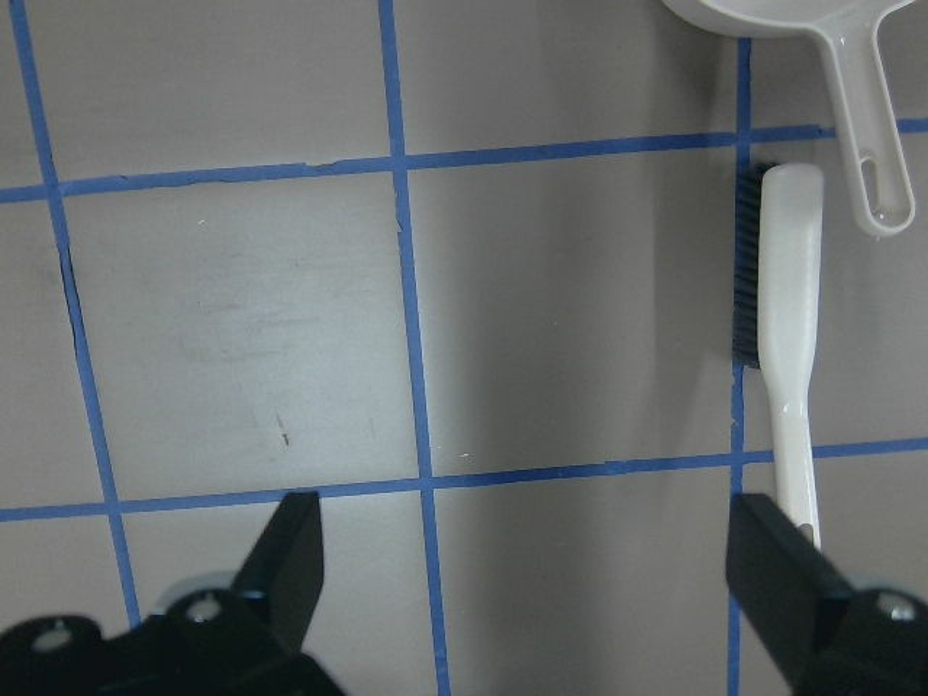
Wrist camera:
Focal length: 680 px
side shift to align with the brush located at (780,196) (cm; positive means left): -17
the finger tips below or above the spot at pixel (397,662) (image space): above
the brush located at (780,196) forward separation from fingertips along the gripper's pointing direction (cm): 29
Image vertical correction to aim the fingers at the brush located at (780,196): up
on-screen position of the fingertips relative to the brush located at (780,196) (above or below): below
